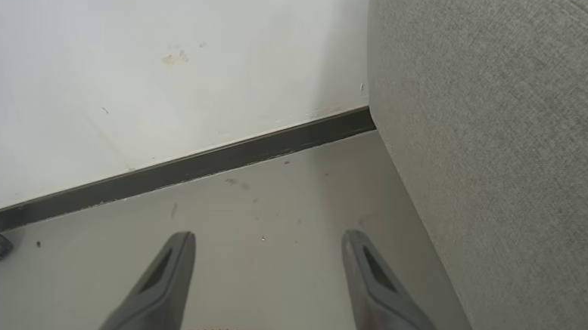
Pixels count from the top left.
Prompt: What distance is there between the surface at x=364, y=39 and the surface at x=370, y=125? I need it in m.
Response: Estimated: 0.143 meters.

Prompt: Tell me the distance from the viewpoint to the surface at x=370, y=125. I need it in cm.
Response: Depth: 62.5 centimeters.

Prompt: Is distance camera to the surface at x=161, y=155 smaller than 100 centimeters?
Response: Yes.

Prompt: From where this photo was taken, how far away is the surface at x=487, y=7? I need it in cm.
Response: Roughly 22.6 centimeters.

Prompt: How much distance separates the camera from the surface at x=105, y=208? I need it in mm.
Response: 663 millimeters from the camera.

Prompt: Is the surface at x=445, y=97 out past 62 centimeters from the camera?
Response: No.

